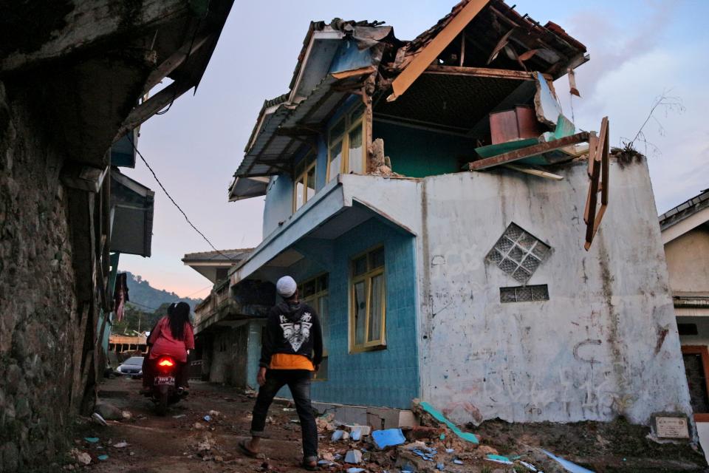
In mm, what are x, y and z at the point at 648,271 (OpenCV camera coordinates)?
(4243, 506, 7695)

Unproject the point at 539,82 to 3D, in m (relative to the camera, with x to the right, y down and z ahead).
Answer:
(3.29, -2.74, 9.50)

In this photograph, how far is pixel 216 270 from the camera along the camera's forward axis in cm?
1995

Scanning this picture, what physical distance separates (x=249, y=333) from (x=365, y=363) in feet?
22.9

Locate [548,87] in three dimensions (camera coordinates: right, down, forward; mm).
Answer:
(3592, -2757, 9891)

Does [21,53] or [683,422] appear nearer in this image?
[21,53]

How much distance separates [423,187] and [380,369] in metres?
2.87

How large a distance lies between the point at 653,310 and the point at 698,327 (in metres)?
2.33

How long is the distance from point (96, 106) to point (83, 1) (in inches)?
37.0

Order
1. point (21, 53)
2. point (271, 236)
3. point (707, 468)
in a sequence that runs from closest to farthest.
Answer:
point (21, 53) < point (707, 468) < point (271, 236)

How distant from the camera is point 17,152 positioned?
3109mm

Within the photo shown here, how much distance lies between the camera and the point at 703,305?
28.1 ft

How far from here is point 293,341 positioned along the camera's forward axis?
16.9 feet

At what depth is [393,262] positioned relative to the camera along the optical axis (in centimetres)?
825

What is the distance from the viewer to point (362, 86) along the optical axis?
9.24 meters

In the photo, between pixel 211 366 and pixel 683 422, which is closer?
pixel 683 422

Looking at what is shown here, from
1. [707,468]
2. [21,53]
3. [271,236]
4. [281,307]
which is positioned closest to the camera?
[21,53]

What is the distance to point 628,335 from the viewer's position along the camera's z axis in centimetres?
746

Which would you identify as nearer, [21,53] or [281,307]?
[21,53]

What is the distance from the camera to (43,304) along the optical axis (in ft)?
12.8

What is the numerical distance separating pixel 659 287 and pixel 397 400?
160 inches

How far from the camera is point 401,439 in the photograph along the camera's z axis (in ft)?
21.6

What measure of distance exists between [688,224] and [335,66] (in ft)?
23.5
